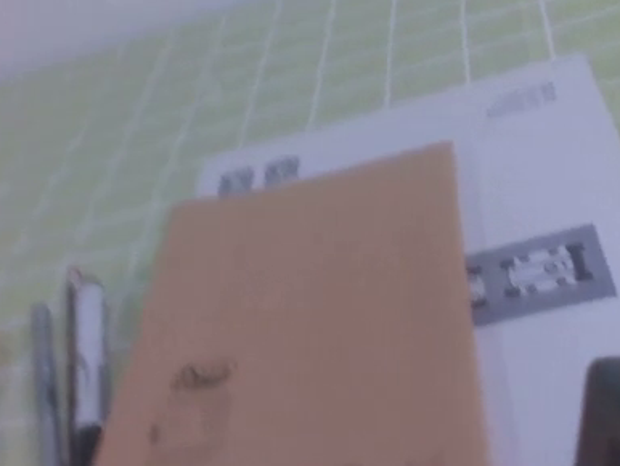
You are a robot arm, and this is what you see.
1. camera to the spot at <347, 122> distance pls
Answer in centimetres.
About 52.7 centimetres.
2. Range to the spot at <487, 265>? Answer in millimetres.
About 387 millimetres.
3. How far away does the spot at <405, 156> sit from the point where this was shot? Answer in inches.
About 18.0 inches.
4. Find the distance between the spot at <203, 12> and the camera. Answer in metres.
About 0.815 metres.
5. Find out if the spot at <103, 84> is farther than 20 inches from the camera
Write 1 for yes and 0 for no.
1
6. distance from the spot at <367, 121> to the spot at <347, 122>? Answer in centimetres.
About 1.2 centimetres.
